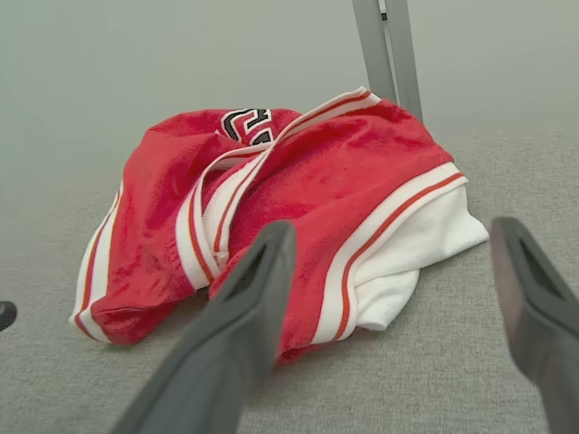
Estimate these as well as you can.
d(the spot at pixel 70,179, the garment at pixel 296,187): 392 mm
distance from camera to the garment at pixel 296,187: 310 mm
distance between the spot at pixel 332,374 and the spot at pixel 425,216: 100 mm
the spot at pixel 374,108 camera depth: 322 mm
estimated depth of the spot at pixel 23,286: 407 mm
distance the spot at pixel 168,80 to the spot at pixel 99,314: 653 mm
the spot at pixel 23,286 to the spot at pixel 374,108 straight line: 293 mm
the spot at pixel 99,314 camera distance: 294 mm
